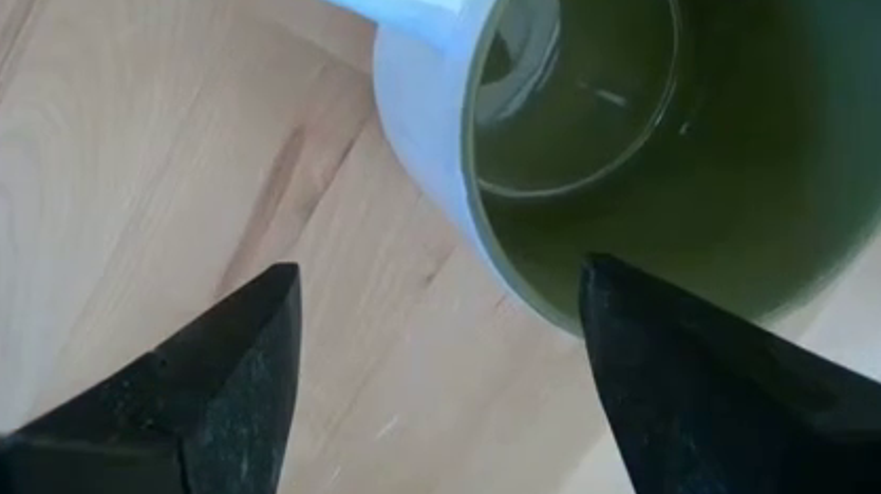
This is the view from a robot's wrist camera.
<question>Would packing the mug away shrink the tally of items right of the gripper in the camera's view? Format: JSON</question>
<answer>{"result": "yes"}</answer>
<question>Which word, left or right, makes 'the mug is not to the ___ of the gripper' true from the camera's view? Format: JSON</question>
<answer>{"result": "left"}</answer>
